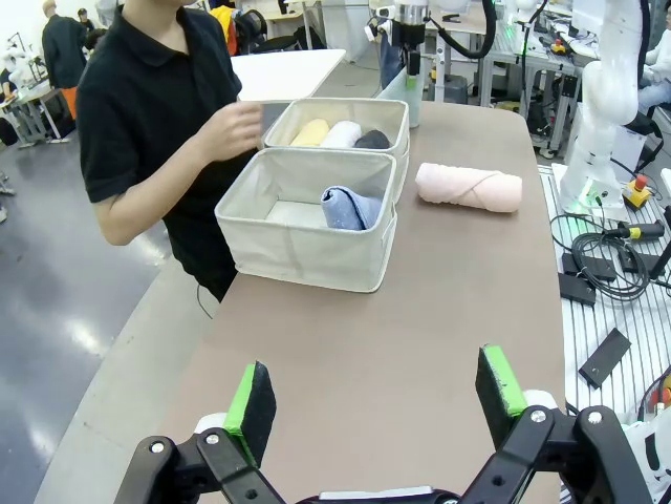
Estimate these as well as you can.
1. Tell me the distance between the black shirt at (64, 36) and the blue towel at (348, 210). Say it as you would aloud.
one hundred fifty-four inches
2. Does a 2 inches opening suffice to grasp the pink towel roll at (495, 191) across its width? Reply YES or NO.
NO
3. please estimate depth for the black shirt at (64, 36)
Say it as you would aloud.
one hundred one inches
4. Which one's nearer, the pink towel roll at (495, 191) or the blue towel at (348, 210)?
the blue towel
